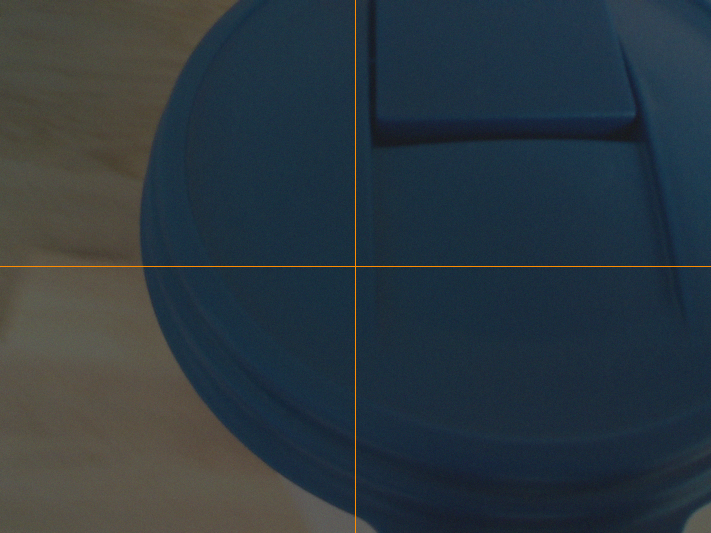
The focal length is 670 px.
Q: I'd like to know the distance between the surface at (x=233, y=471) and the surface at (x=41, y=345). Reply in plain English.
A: Straight-line distance, the surface at (x=233, y=471) to the surface at (x=41, y=345): 11.6 cm.
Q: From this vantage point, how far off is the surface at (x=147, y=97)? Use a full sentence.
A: From the lens, the surface at (x=147, y=97) is about 39.7 cm away.
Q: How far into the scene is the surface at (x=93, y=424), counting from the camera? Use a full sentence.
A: The surface at (x=93, y=424) sits 33.1 cm from the camera.
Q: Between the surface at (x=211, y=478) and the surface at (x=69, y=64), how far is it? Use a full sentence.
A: Going straight from the surface at (x=69, y=64) to the surface at (x=211, y=478) covers 25.3 cm.
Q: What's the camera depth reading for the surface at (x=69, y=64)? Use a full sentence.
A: Measured from the camera, the surface at (x=69, y=64) is 40.2 cm away.
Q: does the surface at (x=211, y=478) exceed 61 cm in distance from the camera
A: No.
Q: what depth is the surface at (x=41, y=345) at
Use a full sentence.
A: Seen from the camera, the surface at (x=41, y=345) lies at a depth of 34.2 cm.
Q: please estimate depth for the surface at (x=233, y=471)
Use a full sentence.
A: The camera is separated from the surface at (x=233, y=471) by 33.0 cm.
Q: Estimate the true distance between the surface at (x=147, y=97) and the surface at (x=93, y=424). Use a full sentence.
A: Between the surface at (x=147, y=97) and the surface at (x=93, y=424), the distance is 18.8 cm.
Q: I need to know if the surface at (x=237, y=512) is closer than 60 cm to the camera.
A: Yes.
